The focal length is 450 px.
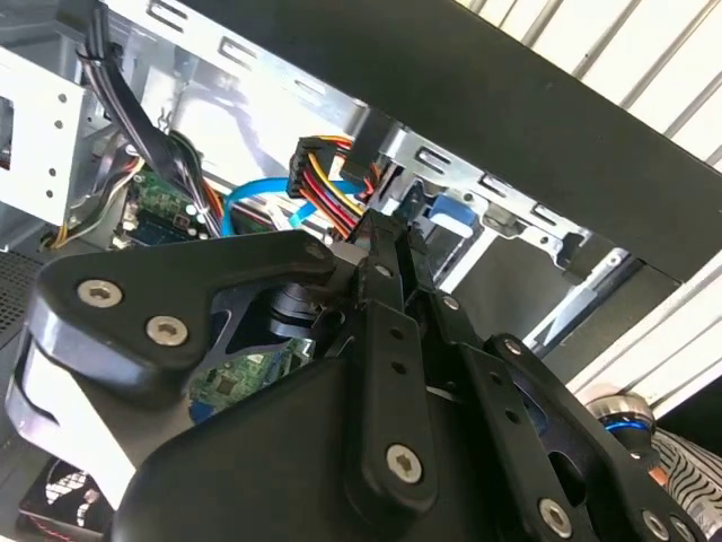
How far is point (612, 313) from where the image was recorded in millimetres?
171

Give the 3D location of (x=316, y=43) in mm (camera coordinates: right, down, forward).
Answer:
(-12, -65, 128)

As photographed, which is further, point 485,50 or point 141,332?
point 485,50

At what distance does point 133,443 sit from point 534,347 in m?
0.17

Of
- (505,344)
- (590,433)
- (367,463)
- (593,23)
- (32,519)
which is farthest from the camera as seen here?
(32,519)

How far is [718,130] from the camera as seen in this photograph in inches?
11.82

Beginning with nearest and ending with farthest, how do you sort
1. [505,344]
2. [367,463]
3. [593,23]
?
[367,463], [505,344], [593,23]

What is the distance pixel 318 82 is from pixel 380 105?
20 mm

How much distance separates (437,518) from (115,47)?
19.6 centimetres

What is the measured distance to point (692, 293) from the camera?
0.37m

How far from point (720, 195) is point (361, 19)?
0.13m

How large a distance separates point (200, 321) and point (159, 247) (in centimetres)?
2.1

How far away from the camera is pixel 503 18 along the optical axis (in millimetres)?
274

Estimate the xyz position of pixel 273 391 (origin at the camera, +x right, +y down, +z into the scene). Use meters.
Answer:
(-0.015, 0.021, 0.077)

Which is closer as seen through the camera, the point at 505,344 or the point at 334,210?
the point at 505,344

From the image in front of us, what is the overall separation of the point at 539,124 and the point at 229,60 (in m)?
0.10

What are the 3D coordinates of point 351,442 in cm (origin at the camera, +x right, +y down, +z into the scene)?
(-0.1, 2.7, 7.0)

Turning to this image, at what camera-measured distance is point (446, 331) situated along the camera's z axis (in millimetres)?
118

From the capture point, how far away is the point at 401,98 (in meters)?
0.13

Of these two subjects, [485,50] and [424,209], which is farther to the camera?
[424,209]

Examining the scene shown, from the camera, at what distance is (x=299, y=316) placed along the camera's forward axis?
0.11 meters

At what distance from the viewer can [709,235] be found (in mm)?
150

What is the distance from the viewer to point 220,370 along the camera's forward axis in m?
0.43
